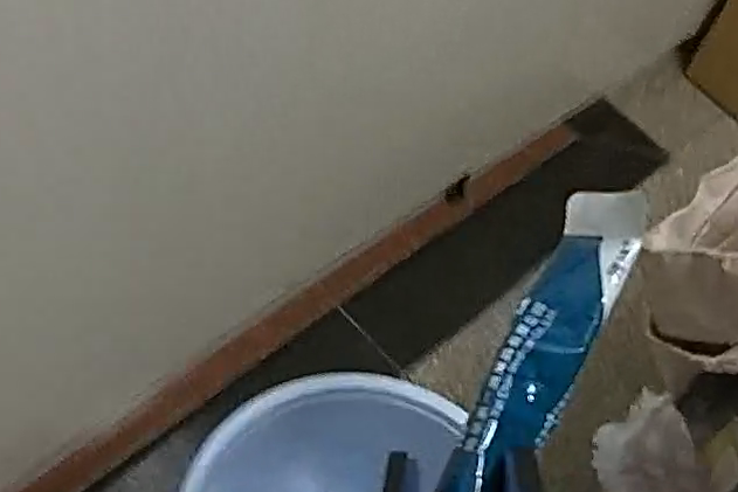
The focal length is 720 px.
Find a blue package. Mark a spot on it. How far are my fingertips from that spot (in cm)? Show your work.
Where the fingertips would meet: at (450, 478), depth ≈ 13.1 cm
Blue package: at (567, 305), depth ≈ 13.5 cm
Ahead = object depth - fingertip depth = 13.5 - 13.1 = 0.4 cm
Right of the fingertips ≈ 2.2 cm
Down from the fingertips ≈ -3.2 cm
Distance = sqrt(ahead^2 + right^2 + down^2) = sqrt(0.4^2 + 2.2^2 + (-3.2)^2) = 3.9 cm
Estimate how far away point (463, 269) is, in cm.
87.5
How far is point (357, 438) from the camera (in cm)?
55.0
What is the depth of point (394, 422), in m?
0.52
